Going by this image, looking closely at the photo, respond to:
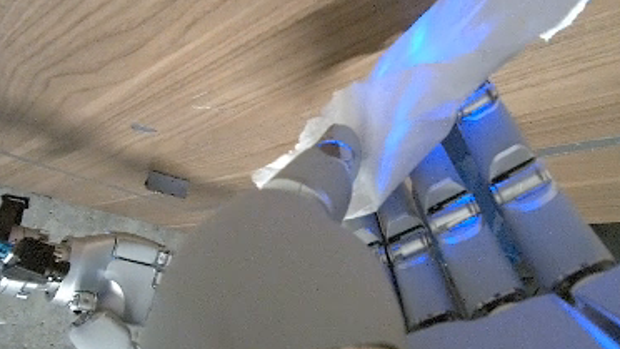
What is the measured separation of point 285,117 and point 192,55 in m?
0.091

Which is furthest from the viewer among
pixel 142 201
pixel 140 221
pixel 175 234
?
pixel 175 234

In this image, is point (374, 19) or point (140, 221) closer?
point (374, 19)

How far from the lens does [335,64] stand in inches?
10.21

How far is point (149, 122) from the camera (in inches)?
15.07

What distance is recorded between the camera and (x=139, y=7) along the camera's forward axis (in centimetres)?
24.1

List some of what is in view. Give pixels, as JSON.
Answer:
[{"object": "paper towel", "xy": [474, 60]}]

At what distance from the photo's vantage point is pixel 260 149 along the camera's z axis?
407 millimetres

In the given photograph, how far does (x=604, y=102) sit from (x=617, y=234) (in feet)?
1.357

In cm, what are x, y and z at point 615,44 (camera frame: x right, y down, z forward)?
(17.4, -6.7, 20.7)

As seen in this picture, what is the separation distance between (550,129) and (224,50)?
25.7 centimetres

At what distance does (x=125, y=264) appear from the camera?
398 mm

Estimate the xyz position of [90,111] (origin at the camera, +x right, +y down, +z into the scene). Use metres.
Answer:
(-0.206, -0.052, 0.380)

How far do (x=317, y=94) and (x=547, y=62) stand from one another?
6.16 inches

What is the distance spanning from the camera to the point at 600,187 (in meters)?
0.378

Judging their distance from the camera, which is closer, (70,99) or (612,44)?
(612,44)

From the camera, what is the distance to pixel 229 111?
1.119ft

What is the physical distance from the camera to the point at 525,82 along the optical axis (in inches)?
9.71
